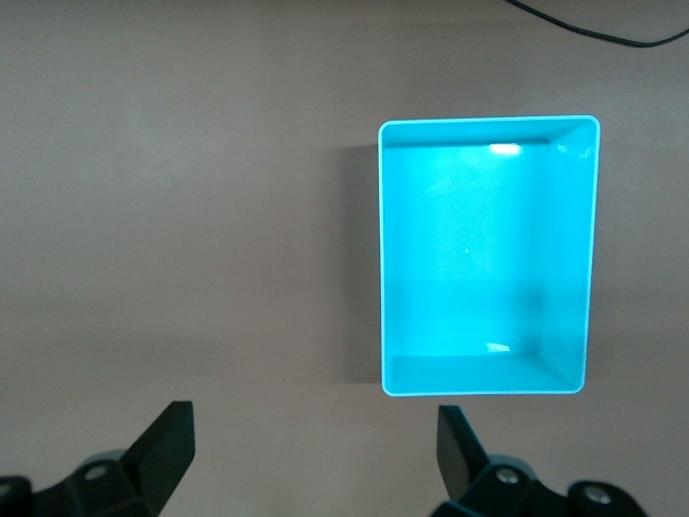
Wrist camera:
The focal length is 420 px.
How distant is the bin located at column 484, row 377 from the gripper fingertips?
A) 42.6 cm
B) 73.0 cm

A) 42.6 cm

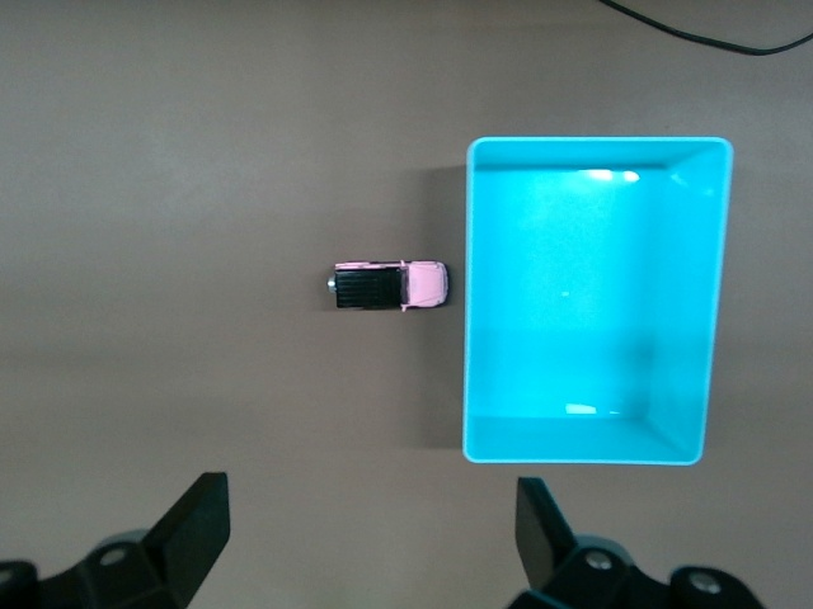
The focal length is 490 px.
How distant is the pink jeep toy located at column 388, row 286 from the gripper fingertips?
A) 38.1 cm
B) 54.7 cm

A) 38.1 cm

